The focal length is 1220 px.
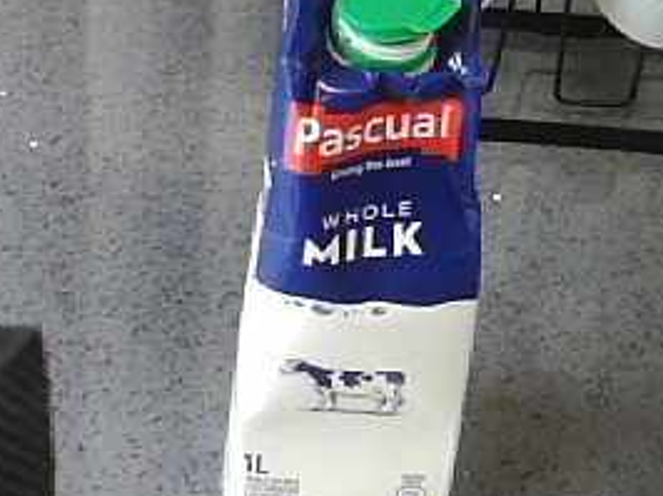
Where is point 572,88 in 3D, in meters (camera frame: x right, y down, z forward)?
(0.136, -0.089, 0.682)

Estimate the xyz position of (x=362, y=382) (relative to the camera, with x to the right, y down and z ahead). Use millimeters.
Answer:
(10, 41, 390)

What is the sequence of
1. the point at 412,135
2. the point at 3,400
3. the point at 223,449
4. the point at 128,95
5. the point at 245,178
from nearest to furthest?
the point at 3,400
the point at 412,135
the point at 223,449
the point at 245,178
the point at 128,95

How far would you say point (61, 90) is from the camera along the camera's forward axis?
2.114ft

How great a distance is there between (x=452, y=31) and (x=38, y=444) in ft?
0.817

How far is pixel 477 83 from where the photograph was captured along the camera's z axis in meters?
0.337

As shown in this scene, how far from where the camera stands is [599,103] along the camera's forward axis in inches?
26.44

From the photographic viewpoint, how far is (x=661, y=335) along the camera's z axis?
0.531 m

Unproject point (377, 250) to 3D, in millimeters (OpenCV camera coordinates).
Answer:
(13, 1, 358)

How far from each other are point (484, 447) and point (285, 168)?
18.1 cm

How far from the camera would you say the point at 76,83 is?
652 mm

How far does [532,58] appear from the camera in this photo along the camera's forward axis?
70.7 centimetres

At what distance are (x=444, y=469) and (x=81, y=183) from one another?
250mm

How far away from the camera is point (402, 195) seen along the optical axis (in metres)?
0.353

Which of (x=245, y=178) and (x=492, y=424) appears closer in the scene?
(x=492, y=424)

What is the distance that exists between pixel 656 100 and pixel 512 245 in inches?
6.52

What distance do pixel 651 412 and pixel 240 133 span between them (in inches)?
9.90

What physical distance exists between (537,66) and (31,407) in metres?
0.621

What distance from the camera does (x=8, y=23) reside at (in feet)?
2.276

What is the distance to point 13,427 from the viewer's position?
103 mm

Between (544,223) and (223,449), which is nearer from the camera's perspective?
(223,449)

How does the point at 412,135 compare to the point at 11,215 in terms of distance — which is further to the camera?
the point at 11,215

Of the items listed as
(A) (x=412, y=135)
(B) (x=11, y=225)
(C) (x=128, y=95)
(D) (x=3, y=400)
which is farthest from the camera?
(C) (x=128, y=95)
